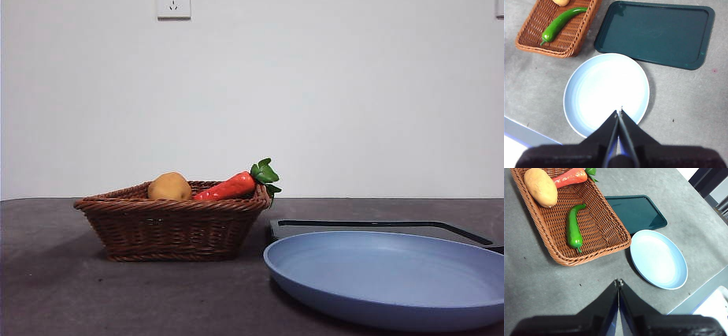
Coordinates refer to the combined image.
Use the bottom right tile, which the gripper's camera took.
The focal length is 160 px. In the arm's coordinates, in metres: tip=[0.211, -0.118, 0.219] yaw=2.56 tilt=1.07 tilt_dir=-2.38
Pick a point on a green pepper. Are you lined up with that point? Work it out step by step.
Green pepper: pixel (572, 228)
Spot straight below the gripper: (573, 334)
Offset right in the image ≈ -0.046 m
Offset up in the image ≈ 0.202 m
Image right, in the arm's axes = (cos(yaw), sin(yaw)) = (cos(2.56), sin(2.56)) = (-0.836, 0.549)
Image up, in the arm's axes = (-sin(yaw), cos(yaw)) = (-0.549, -0.836)
Move = offset right × image right + offset up × image up = -0.046 × (-0.836, 0.549) + 0.202 × (-0.549, -0.836) = (-0.072, -0.194) m
Target = tip + move = (0.211, -0.118) + (-0.072, -0.194) = (0.139, -0.312) m
Length of the move = √((-0.072)² + (-0.194)²) = 0.207 m
Lined up (within 0.02 m)? 0.207 ≥ 0.02, so no
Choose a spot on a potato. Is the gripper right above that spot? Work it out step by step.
Potato: pixel (540, 187)
Spot straight below the gripper: (573, 334)
Offset right in the image ≈ -0.131 m
Offset up in the image ≈ 0.263 m
Image right, in the arm's axes = (cos(yaw), sin(yaw)) = (cos(2.56), sin(2.56)) = (-0.836, 0.549)
Image up, in the arm's axes = (-sin(yaw), cos(yaw)) = (-0.549, -0.836)
Move = offset right × image right + offset up × image up = -0.131 × (-0.836, 0.549) + 0.263 × (-0.549, -0.836) = (-0.035, -0.292) m
Target = tip + move = (0.211, -0.118) + (-0.035, -0.292) = (0.176, -0.410) m
Length of the move = √((-0.035)² + (-0.292)²) = 0.294 m
Lined up (within 0.02 m)? 0.294 ≥ 0.02, so no
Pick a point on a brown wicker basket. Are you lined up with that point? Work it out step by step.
Brown wicker basket: pixel (609, 220)
Spot straight below the gripper: (573, 334)
Offset right in the image ≈ 0.037 m
Offset up in the image ≈ 0.265 m
Image right, in the arm's axes = (cos(yaw), sin(yaw)) = (cos(2.56), sin(2.56)) = (-0.836, 0.549)
Image up, in the arm's axes = (-sin(yaw), cos(yaw)) = (-0.549, -0.836)
Move = offset right × image right + offset up × image up = 0.037 × (-0.836, 0.549) + 0.265 × (-0.549, -0.836) = (-0.176, -0.201) m
Target = tip + move = (0.211, -0.118) + (-0.176, -0.201) = (0.035, -0.319) m
Length of the move = √((-0.176)² + (-0.201)²) = 0.267 m
Lined up (within 0.02 m)? 0.267 ≥ 0.02, so no
